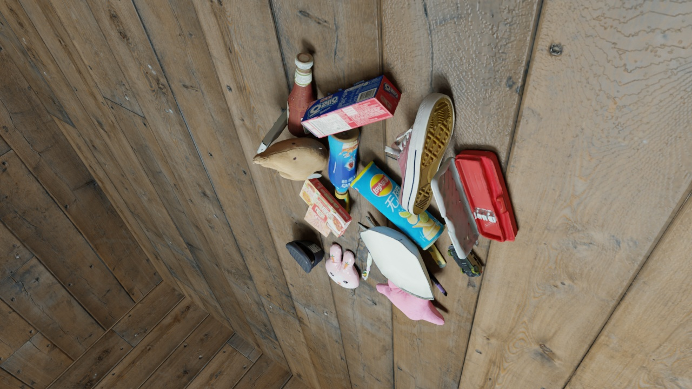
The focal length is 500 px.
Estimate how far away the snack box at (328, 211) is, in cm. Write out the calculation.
Edges: (301, 188), (343, 234)
Actual size across the line of sight ~ 15.5 cm
Size in the image = sqrt((343 - 301)**2 + (234 - 188)**2) = 62 px
Distance = focal length * actual size / size in the image = 500 * 15.5 / 62 = 125.0 cm
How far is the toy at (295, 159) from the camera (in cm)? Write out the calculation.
Edges: (252, 159), (328, 159)
Actual size across the line of sight ~ 16.5 cm
Size in the image = 328 - 252 = 76 px
Distance = focal length * actual size / size in the image = 500 * 16.5 / 76 = 108.6 cm
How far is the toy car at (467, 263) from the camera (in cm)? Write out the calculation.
Edges: (452, 244), (476, 276)
Actual size across the line of sight ~ 8.5 cm
Size in the image = sqrt((476 - 452)**2 + (276 - 244)**2) = 40 px
Distance = focal length * actual size / size in the image = 500 * 8.5 / 40 = 106.2 cm
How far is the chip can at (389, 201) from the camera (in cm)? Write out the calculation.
Edges: (360, 173), (437, 239)
Actual size across the line of sight ~ 21.6 cm
Size in the image = sqrt((437 - 360)**2 + (239 - 173)**2) = 101 px
Distance = focal length * actual size / size in the image = 500 * 21.6 / 101 = 106.9 cm
